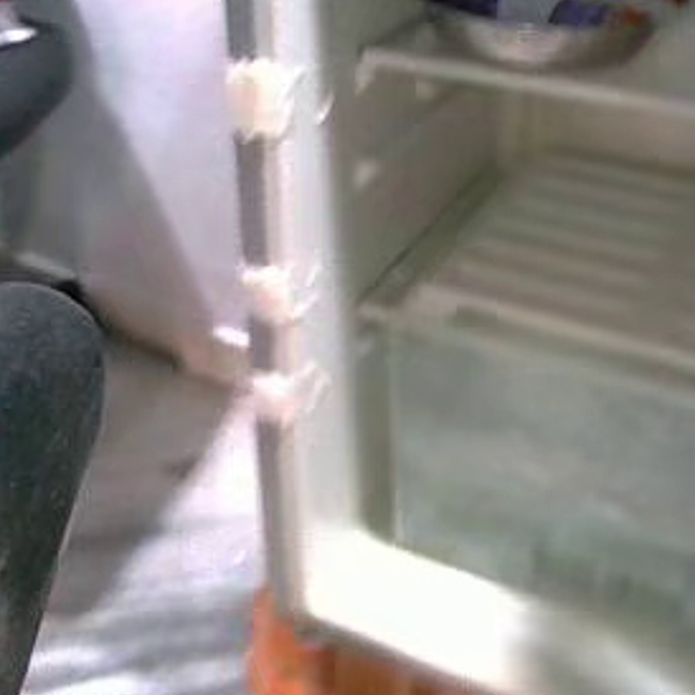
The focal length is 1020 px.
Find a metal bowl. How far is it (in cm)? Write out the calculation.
Pixel: (523, 46)
Endpoints: (442, 37), (645, 40)
Apparent span = √((645 − 442)² + (40 − 37)²) = 203 px
True span ≈ 11.5 cm
Depth = focal length × true span / apparent span = 1020 × 11.5 / 203 = 57.8 cm
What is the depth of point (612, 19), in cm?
56.0
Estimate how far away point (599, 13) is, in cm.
56.5
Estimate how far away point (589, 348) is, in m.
0.641
